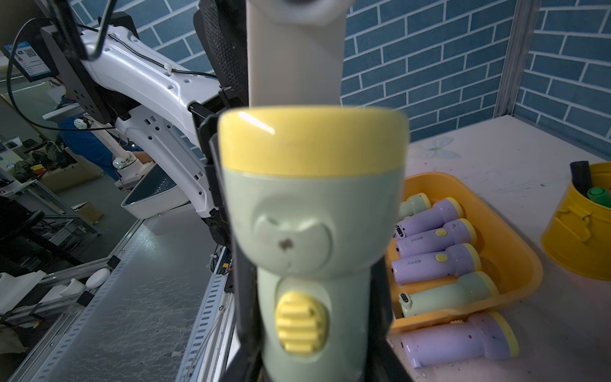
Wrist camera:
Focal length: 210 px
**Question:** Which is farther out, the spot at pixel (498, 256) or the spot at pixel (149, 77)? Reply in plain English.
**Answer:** It would be the spot at pixel (498, 256).

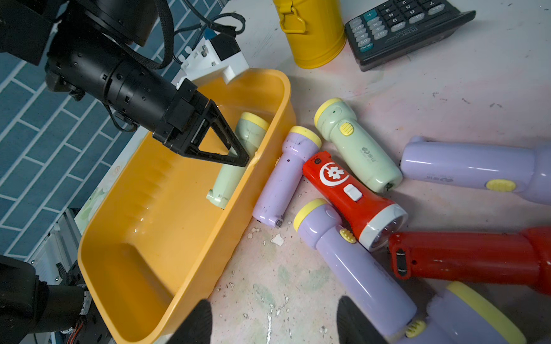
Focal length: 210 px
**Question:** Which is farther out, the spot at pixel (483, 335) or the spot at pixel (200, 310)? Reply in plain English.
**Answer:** It would be the spot at pixel (483, 335).

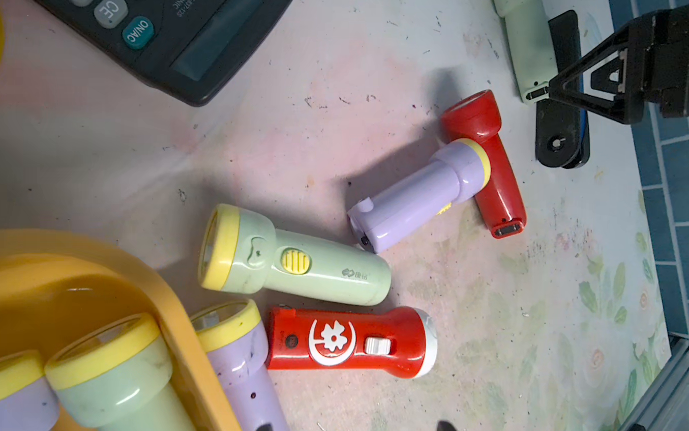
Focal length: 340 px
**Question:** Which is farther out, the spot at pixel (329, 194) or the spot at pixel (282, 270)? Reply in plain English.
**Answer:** It would be the spot at pixel (329, 194).

